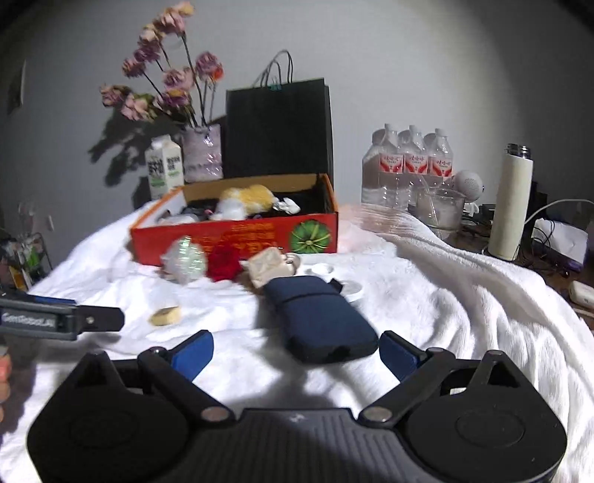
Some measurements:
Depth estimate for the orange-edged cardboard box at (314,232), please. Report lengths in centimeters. About 37.4 centimeters.
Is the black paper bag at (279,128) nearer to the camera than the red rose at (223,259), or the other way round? I'd say the red rose.
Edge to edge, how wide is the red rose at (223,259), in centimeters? 4.4 centimeters, roughly.
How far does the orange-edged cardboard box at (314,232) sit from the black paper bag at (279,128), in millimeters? ~339 millimeters
